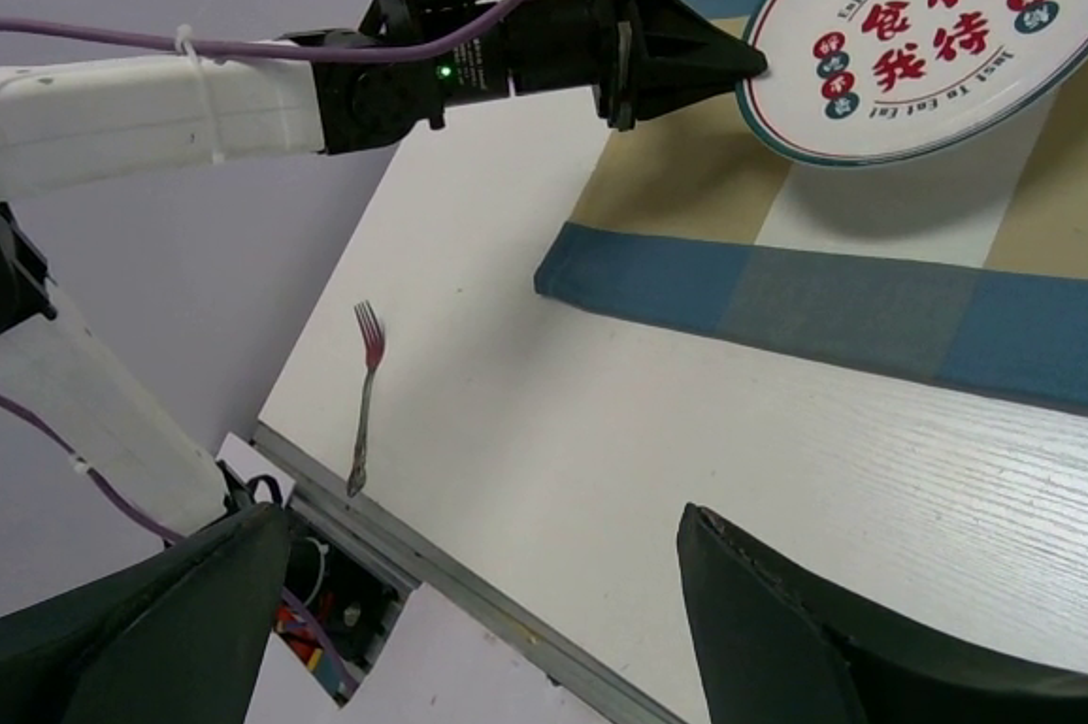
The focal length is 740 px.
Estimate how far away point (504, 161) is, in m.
0.718
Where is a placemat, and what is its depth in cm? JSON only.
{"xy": [951, 268], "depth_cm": 39.4}
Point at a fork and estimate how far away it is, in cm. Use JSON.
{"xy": [372, 332], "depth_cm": 76.0}
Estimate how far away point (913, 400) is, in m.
0.385
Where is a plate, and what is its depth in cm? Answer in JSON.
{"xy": [896, 68], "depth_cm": 40.9}
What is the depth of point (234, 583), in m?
0.121
